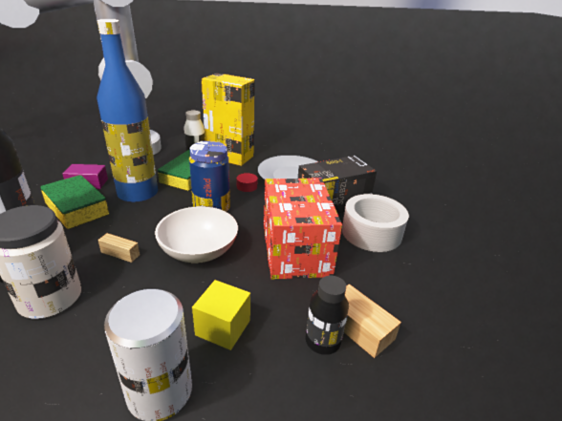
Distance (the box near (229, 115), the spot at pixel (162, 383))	581 mm.
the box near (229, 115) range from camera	799 mm.
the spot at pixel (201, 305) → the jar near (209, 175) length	253 mm.
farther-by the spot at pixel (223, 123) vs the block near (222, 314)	389 mm.
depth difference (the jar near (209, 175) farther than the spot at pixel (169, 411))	256 mm.
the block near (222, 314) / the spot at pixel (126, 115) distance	382 mm.
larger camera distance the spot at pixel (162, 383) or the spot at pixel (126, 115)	The spot at pixel (126, 115).
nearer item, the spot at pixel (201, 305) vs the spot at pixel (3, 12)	The spot at pixel (201, 305).
